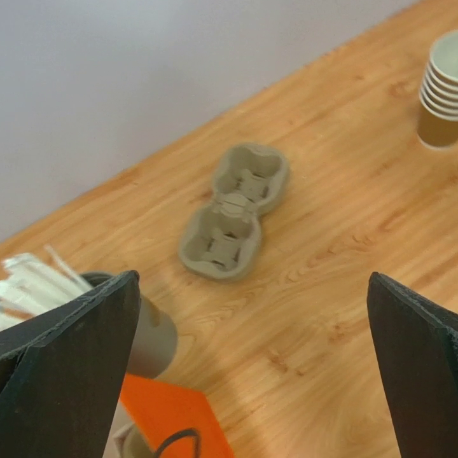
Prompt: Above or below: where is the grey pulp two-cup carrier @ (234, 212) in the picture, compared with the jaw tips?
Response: Above

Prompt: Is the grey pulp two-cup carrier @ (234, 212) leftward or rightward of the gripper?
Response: Left

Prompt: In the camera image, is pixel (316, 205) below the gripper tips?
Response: No

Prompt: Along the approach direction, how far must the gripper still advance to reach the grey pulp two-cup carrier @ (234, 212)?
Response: 0.311 m

